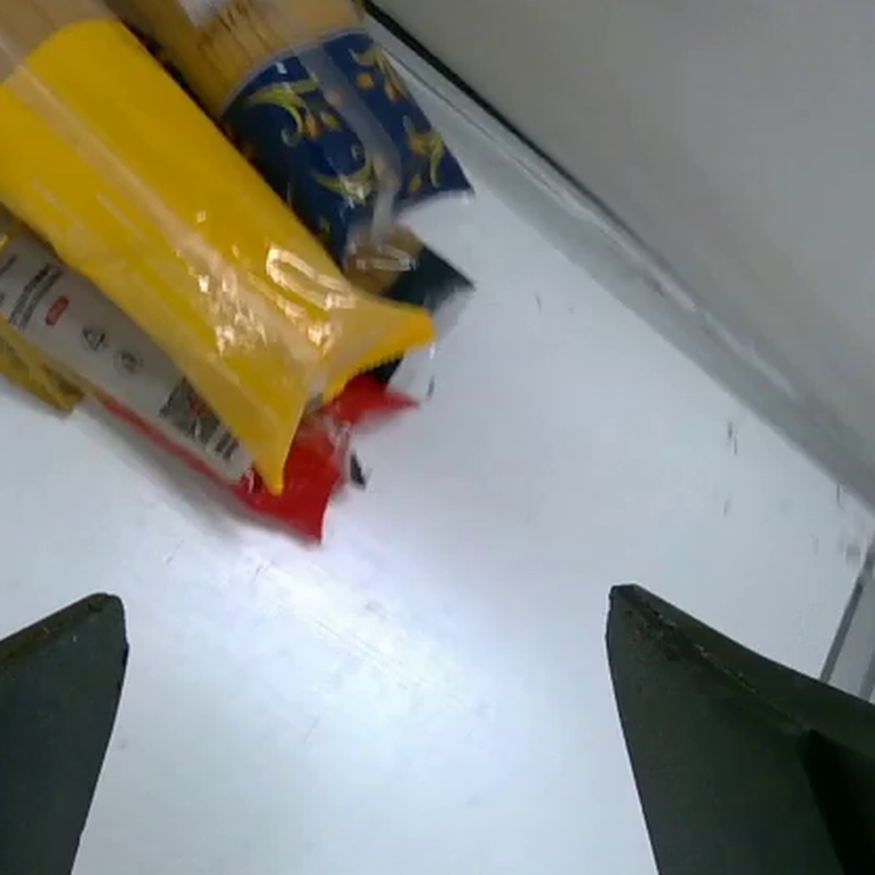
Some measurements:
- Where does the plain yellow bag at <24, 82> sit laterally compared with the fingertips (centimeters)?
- Should be 10.7 centimeters to the left.
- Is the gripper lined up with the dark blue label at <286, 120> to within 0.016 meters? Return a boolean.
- false
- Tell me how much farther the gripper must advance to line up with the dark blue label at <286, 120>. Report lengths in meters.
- 0.199 meters from the fingertips.
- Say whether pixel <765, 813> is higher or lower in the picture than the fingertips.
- In the picture, pixel <765, 813> appears lower than the fingertips.
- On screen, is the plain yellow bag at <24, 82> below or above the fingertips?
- In the 2D image, the plain yellow bag at <24, 82> is above the fingertips.
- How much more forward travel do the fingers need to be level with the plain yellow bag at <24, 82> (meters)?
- That'd be 0.178 meters.
